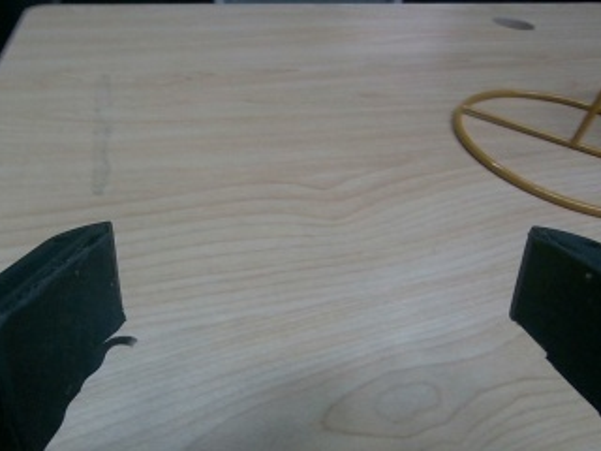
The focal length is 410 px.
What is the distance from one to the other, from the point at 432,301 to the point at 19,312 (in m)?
0.158

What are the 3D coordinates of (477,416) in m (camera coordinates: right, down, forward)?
(0.061, 0.066, 0.144)

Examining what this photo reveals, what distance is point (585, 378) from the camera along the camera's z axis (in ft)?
0.247

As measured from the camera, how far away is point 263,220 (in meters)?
0.207

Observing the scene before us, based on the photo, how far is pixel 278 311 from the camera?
16.8 cm

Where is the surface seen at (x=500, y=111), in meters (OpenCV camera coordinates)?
(0.156, -0.089, 0.326)

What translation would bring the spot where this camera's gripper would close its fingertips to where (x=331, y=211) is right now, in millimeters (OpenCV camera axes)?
(13, -15, 104)

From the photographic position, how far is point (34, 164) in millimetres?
222

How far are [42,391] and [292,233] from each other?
147mm

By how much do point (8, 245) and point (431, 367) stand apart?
0.189 m

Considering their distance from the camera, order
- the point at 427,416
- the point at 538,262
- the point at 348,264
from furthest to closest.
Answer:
the point at 348,264, the point at 427,416, the point at 538,262

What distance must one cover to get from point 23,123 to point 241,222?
0.554 ft

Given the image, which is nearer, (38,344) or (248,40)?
(38,344)

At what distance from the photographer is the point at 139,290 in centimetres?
16.8

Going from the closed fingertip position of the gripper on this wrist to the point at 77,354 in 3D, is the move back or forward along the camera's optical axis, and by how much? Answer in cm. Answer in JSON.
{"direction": "back", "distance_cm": 4.4}

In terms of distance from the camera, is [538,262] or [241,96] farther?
[241,96]

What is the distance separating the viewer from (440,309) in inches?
6.96

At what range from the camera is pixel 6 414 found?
2.15 inches

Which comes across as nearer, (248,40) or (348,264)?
(348,264)

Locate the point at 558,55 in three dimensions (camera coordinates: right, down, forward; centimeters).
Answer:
(27.1, -17.9, 44.1)

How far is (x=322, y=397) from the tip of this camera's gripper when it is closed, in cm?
6.0

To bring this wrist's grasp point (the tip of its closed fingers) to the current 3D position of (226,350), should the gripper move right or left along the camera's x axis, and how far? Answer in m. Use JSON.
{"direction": "left", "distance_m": 0.031}

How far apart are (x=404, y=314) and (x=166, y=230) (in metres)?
0.116

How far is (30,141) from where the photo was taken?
0.780ft

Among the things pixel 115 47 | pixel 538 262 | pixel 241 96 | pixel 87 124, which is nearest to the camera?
pixel 538 262

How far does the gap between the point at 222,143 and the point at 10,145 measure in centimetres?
12.6

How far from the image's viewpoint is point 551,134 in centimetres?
29.8
